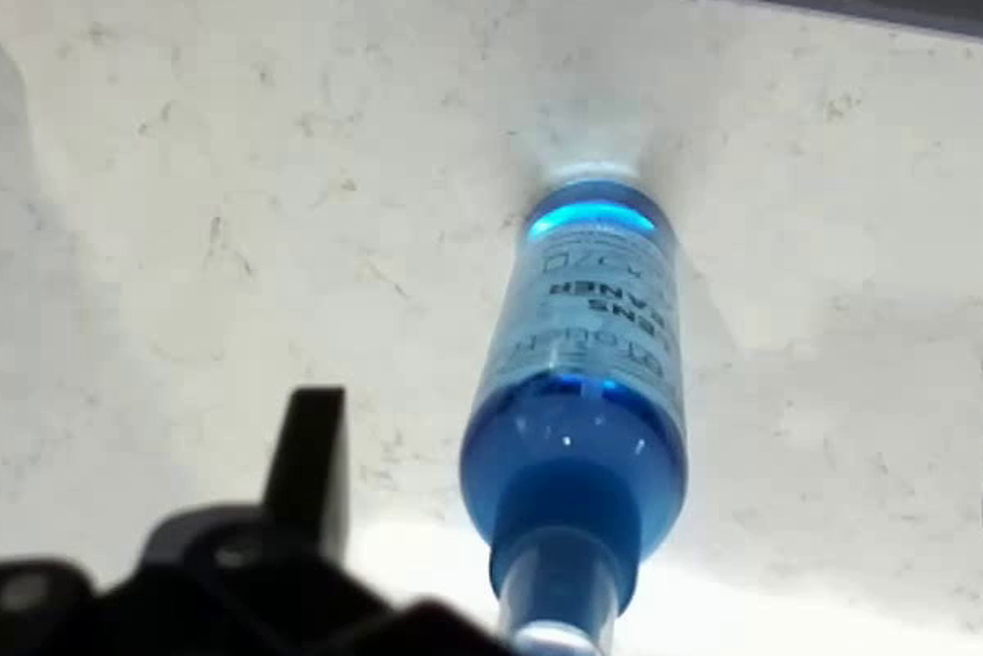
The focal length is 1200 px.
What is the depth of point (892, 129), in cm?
34.9
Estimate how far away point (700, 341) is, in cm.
38.2
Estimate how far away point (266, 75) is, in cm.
36.6
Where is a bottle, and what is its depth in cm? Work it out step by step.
Position in the image: (589, 345)
Edge pixels: (475, 399), (687, 458)
Span in pixels = sqrt((687 - 475)**2 + (458 - 399)**2) = 220 px
Physical span ~ 4.4 cm
Distance from the camera = focal length * physical span / span in pixels = 1200 * 4.4 / 220 = 24.0 cm
